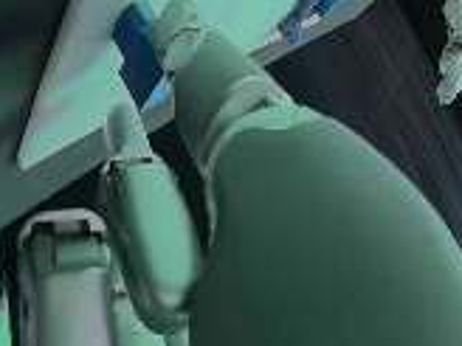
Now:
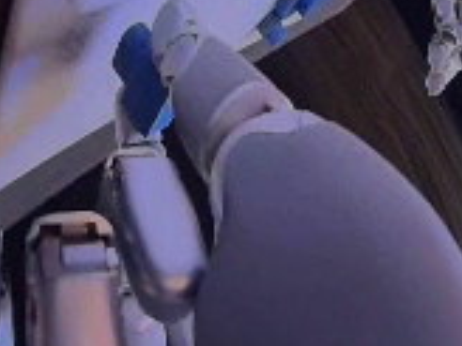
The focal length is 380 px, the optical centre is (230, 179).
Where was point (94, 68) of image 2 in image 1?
hidden
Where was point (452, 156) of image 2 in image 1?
[458, 167]
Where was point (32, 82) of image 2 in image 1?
[89, 56]
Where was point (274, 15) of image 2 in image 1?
[294, 16]
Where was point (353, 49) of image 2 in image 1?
[363, 57]
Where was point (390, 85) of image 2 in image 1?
[398, 94]
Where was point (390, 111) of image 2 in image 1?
[398, 120]
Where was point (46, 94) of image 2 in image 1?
[91, 70]
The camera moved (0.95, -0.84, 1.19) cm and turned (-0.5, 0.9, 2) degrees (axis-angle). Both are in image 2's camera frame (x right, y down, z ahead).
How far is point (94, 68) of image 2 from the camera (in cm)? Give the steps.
Match in image 1: hidden, so can't triangulate
Depth by eye ~ 14.5 cm
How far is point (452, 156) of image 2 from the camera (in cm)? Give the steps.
Match in image 1: (458, 167)
Lens distortion: too large to triangulate
Depth by eye ~ 216.2 cm
